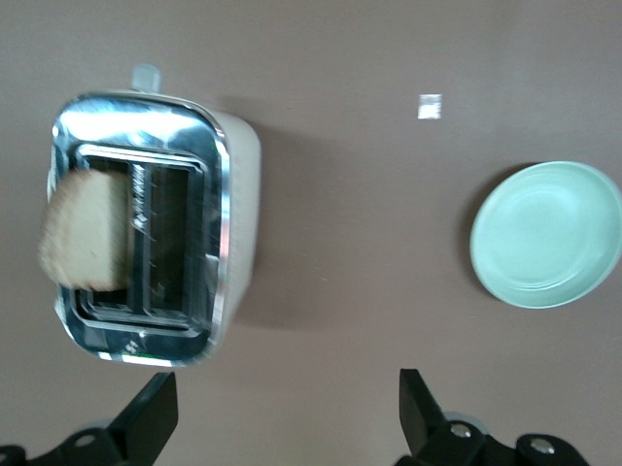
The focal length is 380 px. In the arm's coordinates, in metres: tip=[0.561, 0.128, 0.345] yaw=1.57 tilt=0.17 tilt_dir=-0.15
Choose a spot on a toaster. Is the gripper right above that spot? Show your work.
Toaster: pixel (189, 157)
Spot straight below the gripper: (312, 217)
Offset right in the picture: about -0.094 m
Offset up in the picture: about 0.090 m
Picture right, in the arm's axes = (cos(yaw), sin(yaw)) = (cos(1.57), sin(1.57)) = (0.001, 1.000)
Picture up, in the arm's axes = (-sin(yaw), cos(yaw)) = (-1.000, 0.001)
Move = offset right * picture right + offset up * picture up = -0.094 * (0.001, 1.000) + 0.090 * (-1.000, 0.001) = (-0.090, -0.094) m
Target = tip + move = (0.561, 0.128) + (-0.090, -0.094) = (0.471, 0.034) m
Length of the move = sqrt((-0.090)^2 + (-0.094)^2) = 0.130 m
Lined up (within 0.02 m)? 0.130 >= 0.02, so no
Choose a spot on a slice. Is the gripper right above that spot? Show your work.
Slice: pixel (83, 247)
Spot straight below the gripper: (312, 217)
Offset right in the picture: about -0.176 m
Offset up in the picture: about 0.024 m (as if seen from straight overhead; perspective puts the point's pixel below the landing spot)
Picture right, in the arm's axes = (cos(yaw), sin(yaw)) = (cos(1.57), sin(1.57)) = (0.001, 1.000)
Picture up, in the arm's axes = (-sin(yaw), cos(yaw)) = (-1.000, 0.001)
Move = offset right * picture right + offset up * picture up = -0.176 * (0.001, 1.000) + 0.024 * (-1.000, 0.001) = (-0.024, -0.176) m
Target = tip + move = (0.561, 0.128) + (-0.024, -0.176) = (0.537, -0.048) m
Length of the move = sqrt((-0.024)^2 + (-0.176)^2) = 0.178 m
Lined up (within 0.02 m)? 0.178 >= 0.02, so no
